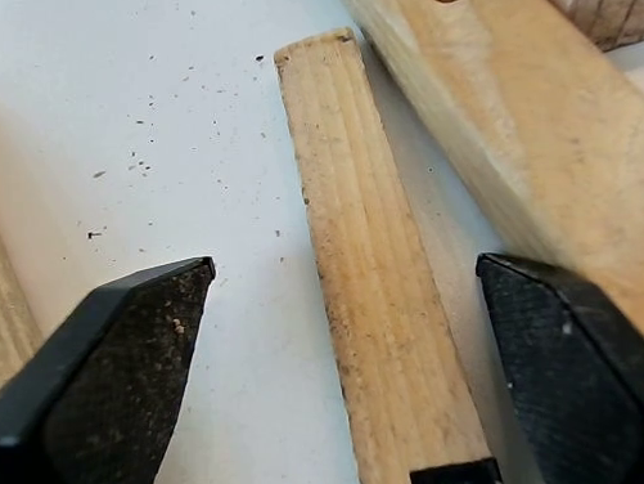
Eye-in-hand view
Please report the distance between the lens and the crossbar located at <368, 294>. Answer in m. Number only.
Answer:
0.087
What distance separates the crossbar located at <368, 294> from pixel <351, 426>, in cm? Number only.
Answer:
2.7
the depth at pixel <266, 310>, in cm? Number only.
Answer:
9.6
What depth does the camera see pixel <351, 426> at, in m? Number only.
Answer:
0.079
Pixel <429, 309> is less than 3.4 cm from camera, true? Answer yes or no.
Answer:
no
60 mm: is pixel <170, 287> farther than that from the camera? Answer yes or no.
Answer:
yes
